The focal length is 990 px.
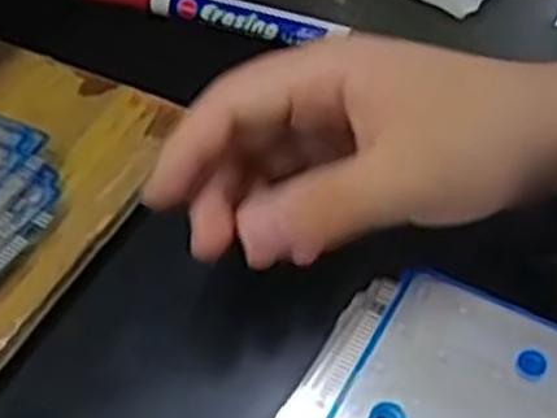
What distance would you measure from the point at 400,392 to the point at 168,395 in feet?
0.30

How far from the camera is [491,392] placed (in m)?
0.32

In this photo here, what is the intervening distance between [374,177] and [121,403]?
128mm

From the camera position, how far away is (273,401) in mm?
356

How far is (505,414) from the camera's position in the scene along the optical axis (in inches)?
12.25

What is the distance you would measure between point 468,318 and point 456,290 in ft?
0.04

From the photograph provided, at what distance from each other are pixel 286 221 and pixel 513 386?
9.1 centimetres

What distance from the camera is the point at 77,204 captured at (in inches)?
15.84

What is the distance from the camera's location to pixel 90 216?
15.68 inches

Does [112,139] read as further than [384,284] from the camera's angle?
Yes

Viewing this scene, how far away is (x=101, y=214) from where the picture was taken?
39.9 cm

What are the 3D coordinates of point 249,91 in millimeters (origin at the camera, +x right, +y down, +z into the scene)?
(-9, -39, 325)

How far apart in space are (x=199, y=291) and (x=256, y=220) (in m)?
0.08

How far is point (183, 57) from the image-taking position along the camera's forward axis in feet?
1.75

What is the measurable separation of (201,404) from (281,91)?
0.385 feet

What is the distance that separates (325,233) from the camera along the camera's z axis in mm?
311

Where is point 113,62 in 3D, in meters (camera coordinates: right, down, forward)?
(-0.090, -0.081, 0.549)

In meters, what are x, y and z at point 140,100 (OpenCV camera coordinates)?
(-0.060, -0.048, 0.439)

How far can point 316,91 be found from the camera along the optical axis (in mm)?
324

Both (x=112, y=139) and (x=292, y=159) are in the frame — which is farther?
(x=112, y=139)
